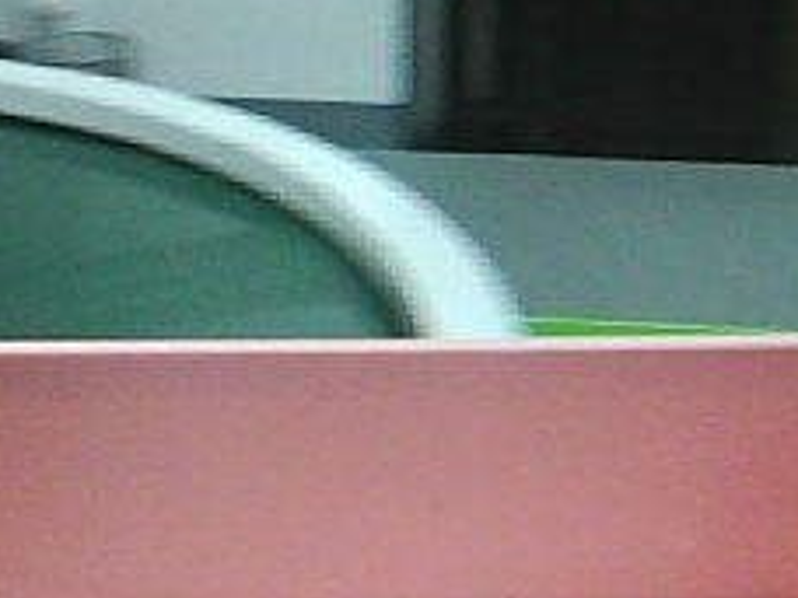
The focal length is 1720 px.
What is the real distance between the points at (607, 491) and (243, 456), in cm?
10.0
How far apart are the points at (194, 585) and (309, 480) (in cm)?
5.2
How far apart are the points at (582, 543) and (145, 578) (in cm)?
12.5
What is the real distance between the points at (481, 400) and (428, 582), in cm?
6.9
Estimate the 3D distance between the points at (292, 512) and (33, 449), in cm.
7.1
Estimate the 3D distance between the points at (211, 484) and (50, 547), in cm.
5.2
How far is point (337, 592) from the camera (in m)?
0.499
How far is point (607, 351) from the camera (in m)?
0.450
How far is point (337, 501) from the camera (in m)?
0.477
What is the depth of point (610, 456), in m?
0.471
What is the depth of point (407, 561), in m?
0.493
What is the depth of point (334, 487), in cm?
47.4
